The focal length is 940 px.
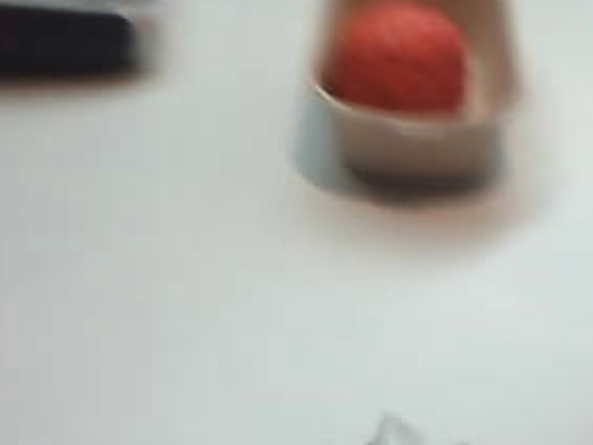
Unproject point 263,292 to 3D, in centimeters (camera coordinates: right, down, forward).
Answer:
(-1.4, 3.0, 41.8)

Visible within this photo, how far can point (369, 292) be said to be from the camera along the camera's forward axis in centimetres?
41.7

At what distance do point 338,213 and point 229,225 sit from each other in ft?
0.169

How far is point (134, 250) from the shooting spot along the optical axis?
441mm

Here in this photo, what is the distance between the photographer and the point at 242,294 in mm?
417

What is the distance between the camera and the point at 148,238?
1.468 feet

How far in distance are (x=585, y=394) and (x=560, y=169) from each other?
0.156 metres

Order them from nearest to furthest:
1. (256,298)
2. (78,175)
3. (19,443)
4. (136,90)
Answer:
(19,443) < (256,298) < (78,175) < (136,90)

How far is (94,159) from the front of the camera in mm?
497

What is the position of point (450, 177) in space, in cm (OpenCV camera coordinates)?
(7.7, -2.2, 46.9)

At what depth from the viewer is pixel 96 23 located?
1.757 ft

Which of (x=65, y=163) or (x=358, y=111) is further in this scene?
(x=65, y=163)

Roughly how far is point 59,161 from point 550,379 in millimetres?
267

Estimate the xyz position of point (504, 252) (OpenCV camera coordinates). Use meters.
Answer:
(0.097, 0.015, 0.437)

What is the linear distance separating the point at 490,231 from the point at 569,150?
0.296ft

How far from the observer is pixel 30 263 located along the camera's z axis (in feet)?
1.428

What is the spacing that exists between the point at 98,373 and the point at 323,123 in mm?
199

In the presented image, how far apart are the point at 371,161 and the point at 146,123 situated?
0.132 metres

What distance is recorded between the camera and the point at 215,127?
0.519 m

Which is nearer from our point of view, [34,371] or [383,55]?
[34,371]

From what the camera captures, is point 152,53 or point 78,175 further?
point 152,53

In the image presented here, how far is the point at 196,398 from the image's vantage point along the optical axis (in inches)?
14.68

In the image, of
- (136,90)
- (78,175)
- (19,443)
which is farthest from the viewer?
(136,90)
